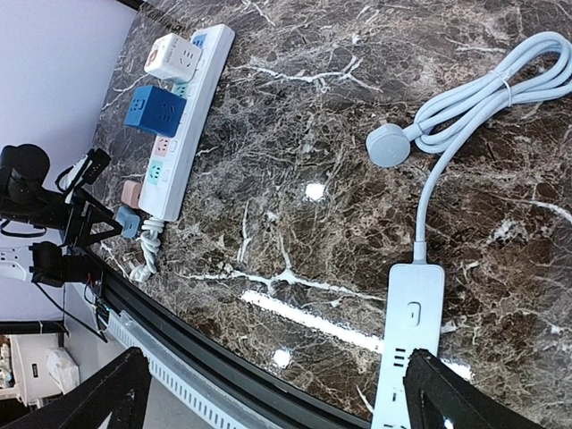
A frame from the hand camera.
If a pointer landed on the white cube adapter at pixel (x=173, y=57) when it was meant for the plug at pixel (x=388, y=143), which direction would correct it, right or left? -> right
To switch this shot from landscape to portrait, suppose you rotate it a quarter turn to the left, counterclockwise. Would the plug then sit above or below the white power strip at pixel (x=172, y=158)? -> above
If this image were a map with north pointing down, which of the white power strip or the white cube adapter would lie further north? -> the white power strip
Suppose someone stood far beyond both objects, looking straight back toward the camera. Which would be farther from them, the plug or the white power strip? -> the plug
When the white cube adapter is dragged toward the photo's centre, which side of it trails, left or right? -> left
